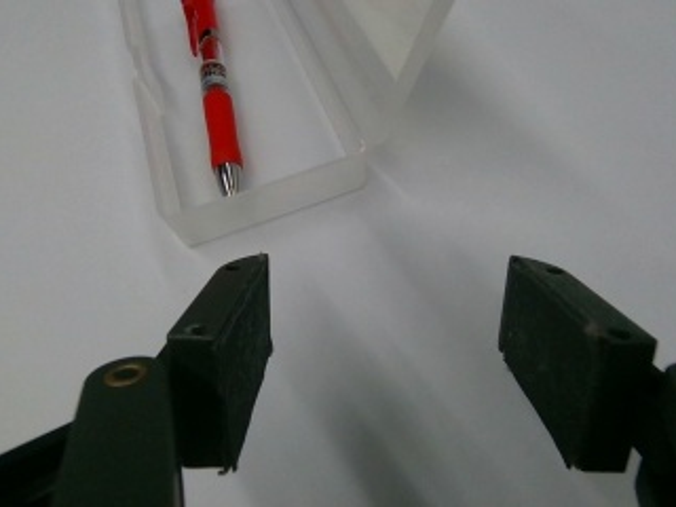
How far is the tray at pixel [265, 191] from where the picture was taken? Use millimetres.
It's roughly 151 millimetres from the lens.
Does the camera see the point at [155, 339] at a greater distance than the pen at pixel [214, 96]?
No
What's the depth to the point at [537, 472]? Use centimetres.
The point at [537, 472] sits about 11.9 centimetres away.
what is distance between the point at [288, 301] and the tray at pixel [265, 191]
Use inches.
Straight line: 1.5 inches.
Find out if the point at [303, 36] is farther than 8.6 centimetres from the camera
Yes
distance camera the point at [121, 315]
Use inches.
Close to 6.0 inches.
